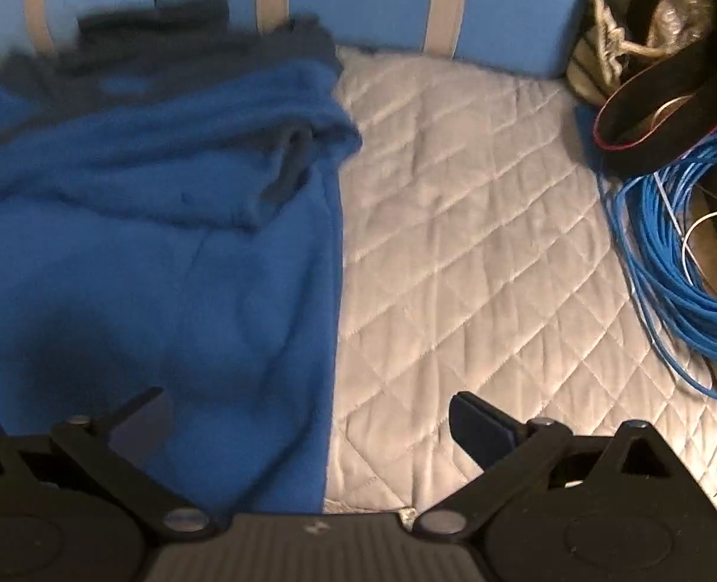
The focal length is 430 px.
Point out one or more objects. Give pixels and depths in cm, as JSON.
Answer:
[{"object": "bed", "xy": [464, 221], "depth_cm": 38.6}, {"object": "fleece", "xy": [128, 257], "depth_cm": 31.6}]

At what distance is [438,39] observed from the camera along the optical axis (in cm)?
51.2

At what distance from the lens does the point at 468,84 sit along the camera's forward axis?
0.503 m

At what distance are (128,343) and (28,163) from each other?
236 millimetres

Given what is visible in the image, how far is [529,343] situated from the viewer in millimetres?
315

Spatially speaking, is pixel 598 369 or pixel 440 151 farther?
pixel 440 151

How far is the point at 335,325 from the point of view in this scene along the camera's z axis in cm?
30.0

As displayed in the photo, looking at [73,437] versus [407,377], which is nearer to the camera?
[73,437]

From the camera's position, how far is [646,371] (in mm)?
307

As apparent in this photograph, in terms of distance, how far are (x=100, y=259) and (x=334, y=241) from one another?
0.191 m

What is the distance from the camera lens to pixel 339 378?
11.50 inches

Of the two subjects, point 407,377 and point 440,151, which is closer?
point 407,377

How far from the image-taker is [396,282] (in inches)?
13.49

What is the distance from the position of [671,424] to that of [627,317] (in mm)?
102

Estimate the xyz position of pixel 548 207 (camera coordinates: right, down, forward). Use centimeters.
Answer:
(18.8, -8.1, 39.9)

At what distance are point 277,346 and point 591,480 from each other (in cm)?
24.5

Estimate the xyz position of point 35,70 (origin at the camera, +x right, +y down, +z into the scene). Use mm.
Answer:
(-408, -288, 398)

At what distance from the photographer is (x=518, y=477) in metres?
0.071
